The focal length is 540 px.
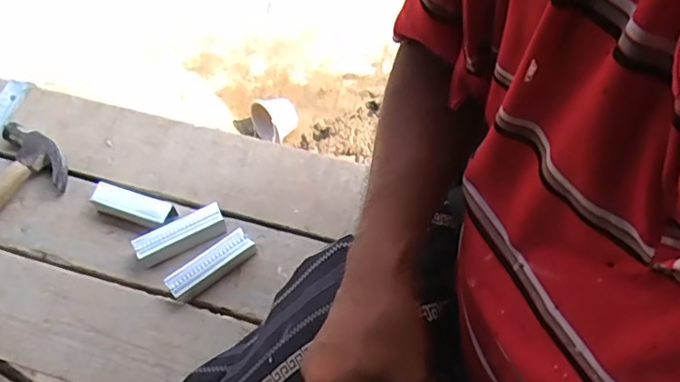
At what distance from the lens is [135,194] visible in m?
0.664

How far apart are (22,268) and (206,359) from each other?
253 millimetres

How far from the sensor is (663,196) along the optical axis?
25.1 cm

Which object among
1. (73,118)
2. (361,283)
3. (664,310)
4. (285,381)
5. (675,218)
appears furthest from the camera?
(73,118)

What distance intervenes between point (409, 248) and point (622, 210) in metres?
0.146

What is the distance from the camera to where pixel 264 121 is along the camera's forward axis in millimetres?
2555

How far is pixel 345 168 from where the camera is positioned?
2.252ft

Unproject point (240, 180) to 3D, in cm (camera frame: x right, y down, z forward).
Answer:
(-12.8, -1.4, 69.0)

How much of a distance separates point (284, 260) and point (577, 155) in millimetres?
429

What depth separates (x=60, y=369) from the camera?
590 mm

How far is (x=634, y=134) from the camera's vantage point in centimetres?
24.7

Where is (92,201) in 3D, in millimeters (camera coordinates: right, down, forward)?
(-308, 13, 668)

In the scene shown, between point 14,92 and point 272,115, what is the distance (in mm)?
1845

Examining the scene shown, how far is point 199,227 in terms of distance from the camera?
641 mm

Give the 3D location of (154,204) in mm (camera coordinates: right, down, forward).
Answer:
(-227, 17, 658)

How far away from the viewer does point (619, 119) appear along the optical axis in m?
0.248

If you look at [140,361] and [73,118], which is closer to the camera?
[140,361]

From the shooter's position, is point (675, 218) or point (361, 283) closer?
point (675, 218)

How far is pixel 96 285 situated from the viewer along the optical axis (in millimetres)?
643

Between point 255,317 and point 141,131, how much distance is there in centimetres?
29.8

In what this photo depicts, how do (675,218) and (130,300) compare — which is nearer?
(675,218)

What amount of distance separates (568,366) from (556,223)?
0.087 m

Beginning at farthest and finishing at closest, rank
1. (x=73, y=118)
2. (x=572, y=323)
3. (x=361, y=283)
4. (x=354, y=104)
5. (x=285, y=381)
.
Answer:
(x=354, y=104) → (x=73, y=118) → (x=285, y=381) → (x=361, y=283) → (x=572, y=323)
